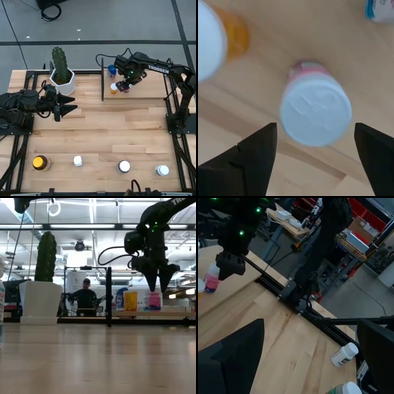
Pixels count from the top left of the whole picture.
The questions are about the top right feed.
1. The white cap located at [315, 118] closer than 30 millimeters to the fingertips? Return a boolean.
True
